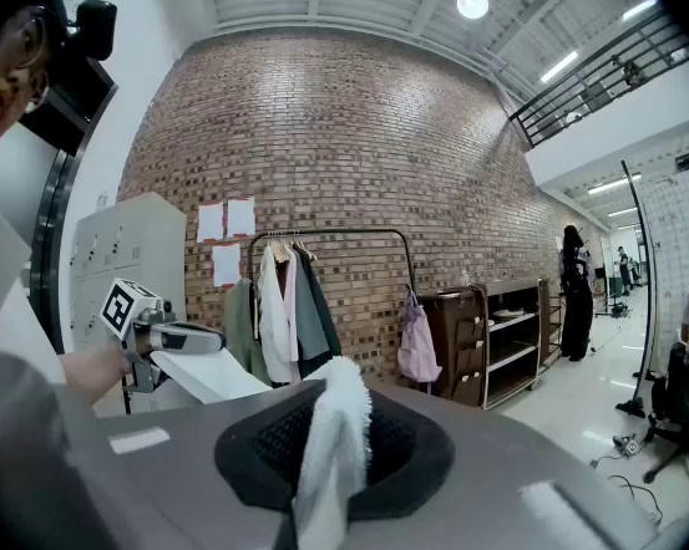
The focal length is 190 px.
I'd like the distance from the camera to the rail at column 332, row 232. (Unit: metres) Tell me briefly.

Close to 1.29 m.

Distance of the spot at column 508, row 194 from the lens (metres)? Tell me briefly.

1.88 m from the camera.

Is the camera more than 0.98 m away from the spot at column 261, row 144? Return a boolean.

true

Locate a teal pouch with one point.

I can't tell, because I don't see any teal pouch.

